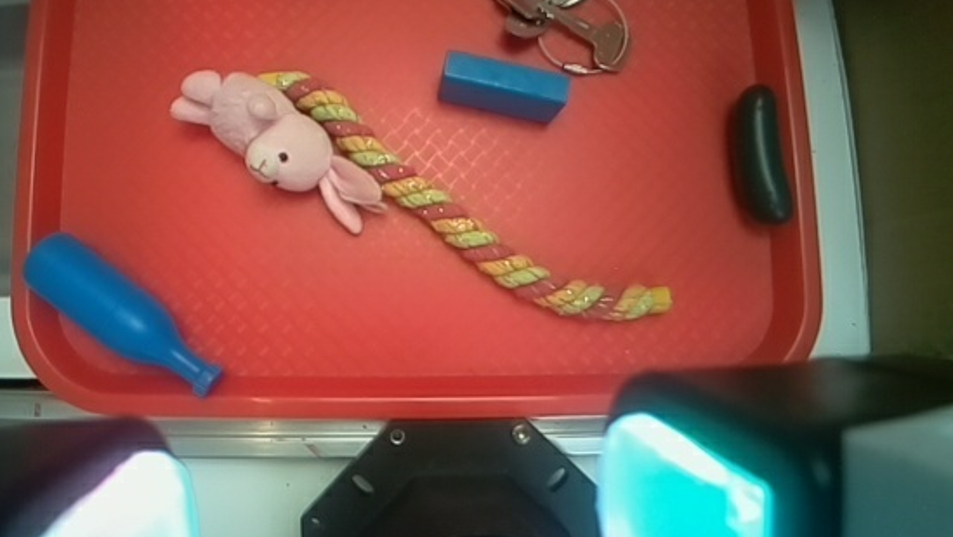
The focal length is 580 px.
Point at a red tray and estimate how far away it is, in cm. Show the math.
Position in the image: (393, 384)
Edges: (21, 132), (806, 132)
Size in the image = 806 - 21 = 785 px
True size ~ 40.2 cm
Depth = focal length * true size / size in the image = 580 * 40.2 / 785 = 29.7 cm
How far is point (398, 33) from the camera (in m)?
0.299
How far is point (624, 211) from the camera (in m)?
0.292
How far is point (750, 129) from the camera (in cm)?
28.1
